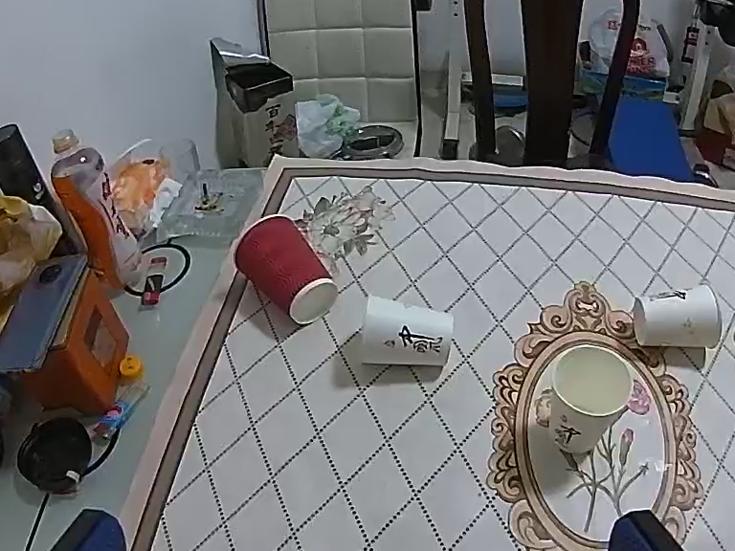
If the photo were cut vertically halfway between the ribbed red paper cup located at column 276, row 256 and the plain white paper cup located at column 398, row 334, would the ribbed red paper cup located at column 276, row 256 be on the right or left piece? Answer in JSON.

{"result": "left"}

Which would survive longer if the image were gradually cropped from the right: the plain white paper cup located at column 398, row 334 or the ribbed red paper cup located at column 276, row 256? Answer in JSON.

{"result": "the ribbed red paper cup"}

